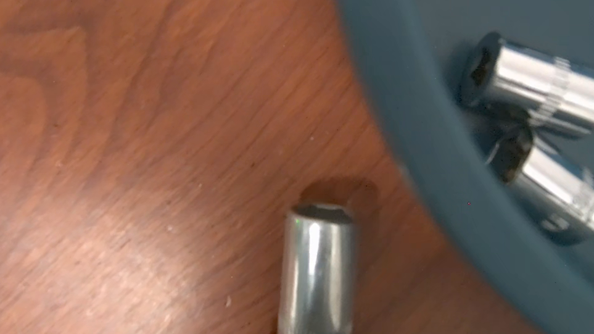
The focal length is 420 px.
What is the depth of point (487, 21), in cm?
9.6
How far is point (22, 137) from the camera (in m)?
0.095
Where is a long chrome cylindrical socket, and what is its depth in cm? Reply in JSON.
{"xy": [322, 235], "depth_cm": 8.2}
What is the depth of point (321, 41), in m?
0.098
